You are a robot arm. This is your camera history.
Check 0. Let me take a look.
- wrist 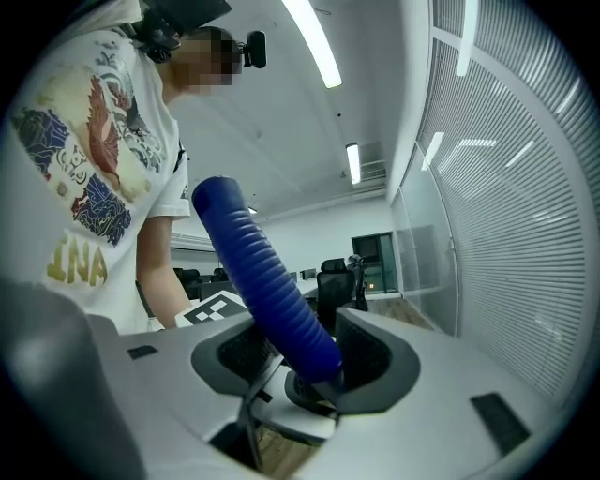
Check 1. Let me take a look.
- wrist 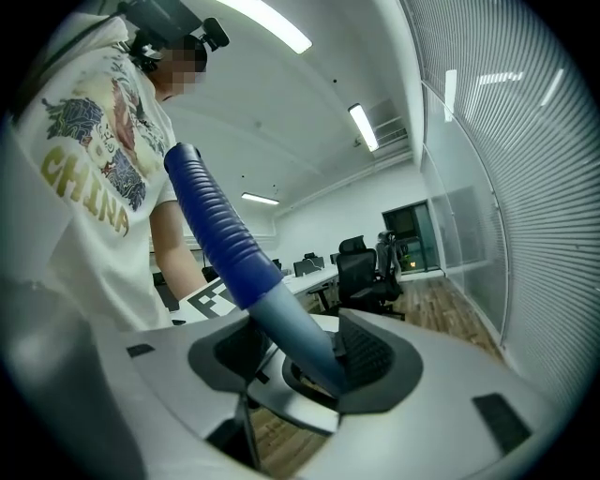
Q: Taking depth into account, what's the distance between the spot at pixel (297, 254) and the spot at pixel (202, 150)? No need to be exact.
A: 4.1 m.
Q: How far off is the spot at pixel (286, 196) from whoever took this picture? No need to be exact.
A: 5.1 m.
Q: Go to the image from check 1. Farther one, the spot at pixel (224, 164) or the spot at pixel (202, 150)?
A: The spot at pixel (224, 164).
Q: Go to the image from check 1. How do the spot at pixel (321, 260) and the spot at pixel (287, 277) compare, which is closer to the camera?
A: The spot at pixel (287, 277).
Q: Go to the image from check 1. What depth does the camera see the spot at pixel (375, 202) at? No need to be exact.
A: 3.5 m.
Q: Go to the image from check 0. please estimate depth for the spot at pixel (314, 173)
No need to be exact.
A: 3.7 m.
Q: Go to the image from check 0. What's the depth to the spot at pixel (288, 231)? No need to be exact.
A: 4.7 m.
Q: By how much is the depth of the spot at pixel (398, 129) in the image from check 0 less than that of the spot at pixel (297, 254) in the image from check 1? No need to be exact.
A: 3.5 m.
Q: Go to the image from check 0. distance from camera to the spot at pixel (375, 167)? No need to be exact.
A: 3.2 m.
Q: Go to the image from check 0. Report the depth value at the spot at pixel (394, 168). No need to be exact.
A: 2.3 m.
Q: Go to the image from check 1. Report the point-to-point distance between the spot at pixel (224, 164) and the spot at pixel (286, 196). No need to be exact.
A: 2.5 m.
